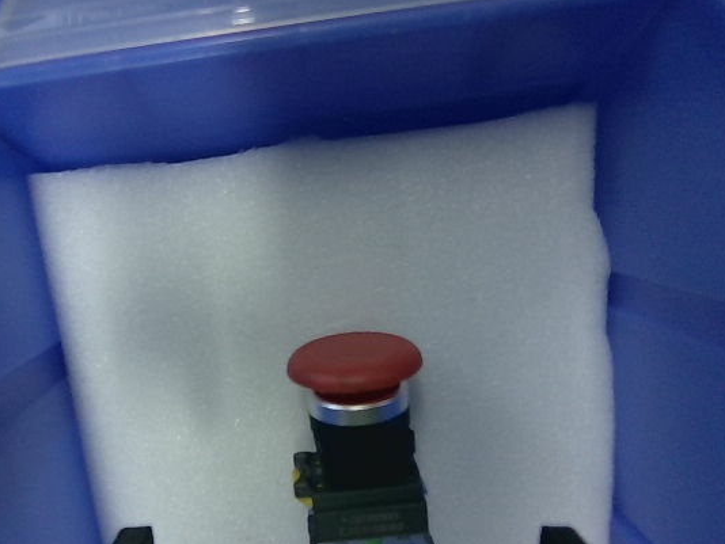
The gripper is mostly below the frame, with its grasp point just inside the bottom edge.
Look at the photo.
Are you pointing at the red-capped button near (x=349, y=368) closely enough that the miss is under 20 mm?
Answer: no
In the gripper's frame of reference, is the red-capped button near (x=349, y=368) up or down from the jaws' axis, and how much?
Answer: 41 mm up
